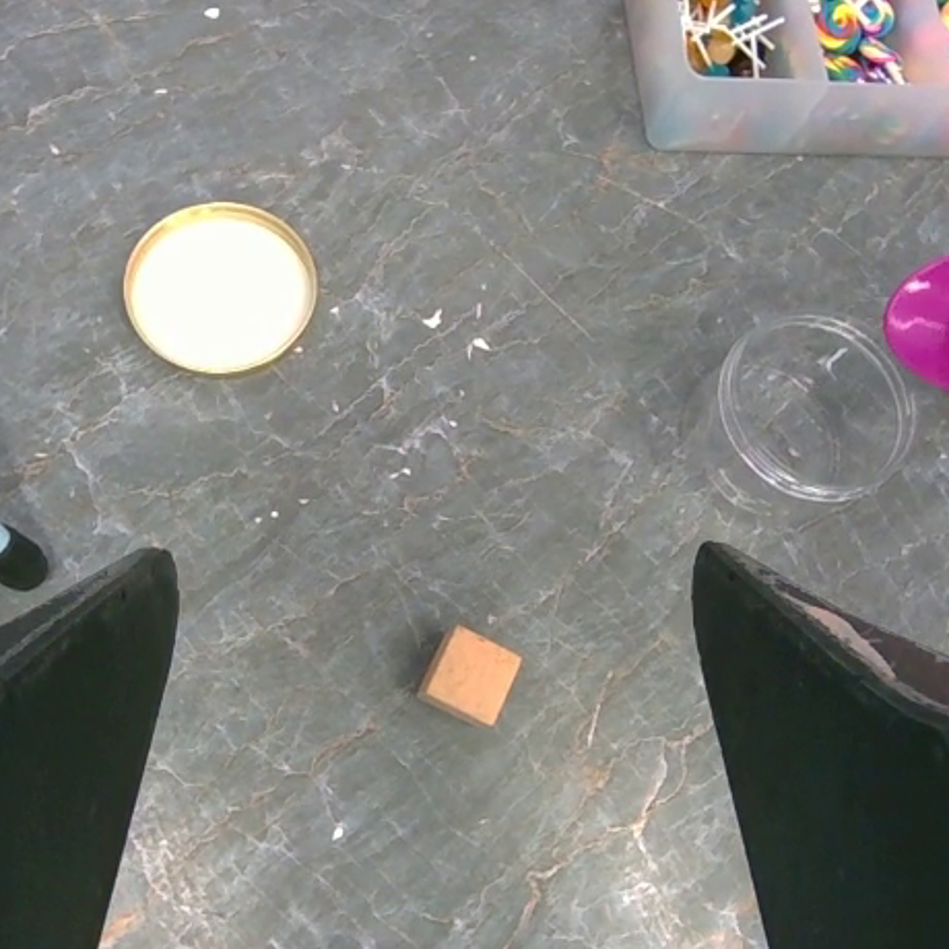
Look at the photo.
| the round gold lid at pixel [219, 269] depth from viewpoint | 41.3 centimeters |
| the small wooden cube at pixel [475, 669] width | 3.2 centimeters |
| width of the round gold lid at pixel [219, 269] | 8.6 centimeters |
